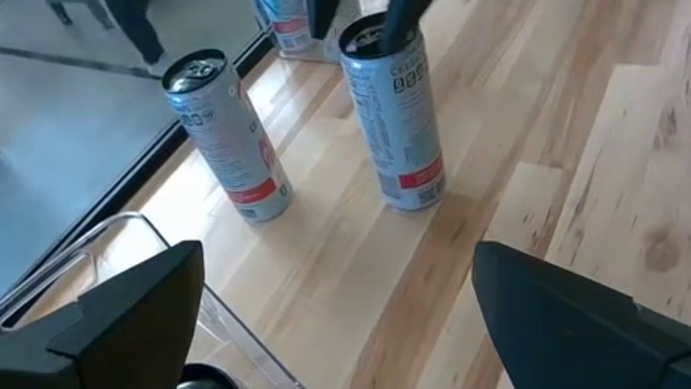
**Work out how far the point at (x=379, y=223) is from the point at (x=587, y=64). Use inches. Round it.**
Around 10 inches

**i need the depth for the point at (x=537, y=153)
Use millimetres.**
Around 422 millimetres

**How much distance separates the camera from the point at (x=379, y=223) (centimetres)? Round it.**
Around 42 centimetres

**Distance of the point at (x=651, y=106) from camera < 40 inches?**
Yes

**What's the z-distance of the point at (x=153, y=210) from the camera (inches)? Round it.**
Around 20 inches

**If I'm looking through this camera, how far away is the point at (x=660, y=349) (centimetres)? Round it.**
Around 7 centimetres

